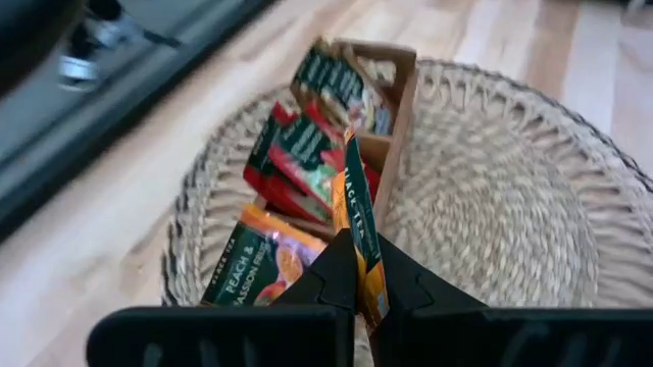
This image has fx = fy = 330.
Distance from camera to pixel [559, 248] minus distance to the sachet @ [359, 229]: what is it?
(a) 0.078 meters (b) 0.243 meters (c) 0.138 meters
c
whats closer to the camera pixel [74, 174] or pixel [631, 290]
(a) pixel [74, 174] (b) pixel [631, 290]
b
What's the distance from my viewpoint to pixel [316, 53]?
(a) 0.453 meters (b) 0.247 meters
b
